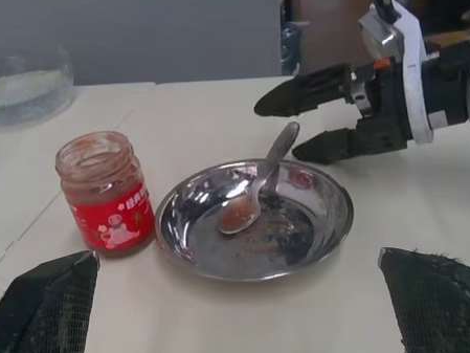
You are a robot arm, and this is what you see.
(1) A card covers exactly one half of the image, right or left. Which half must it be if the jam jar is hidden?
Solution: left
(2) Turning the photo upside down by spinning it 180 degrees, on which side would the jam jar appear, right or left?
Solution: right
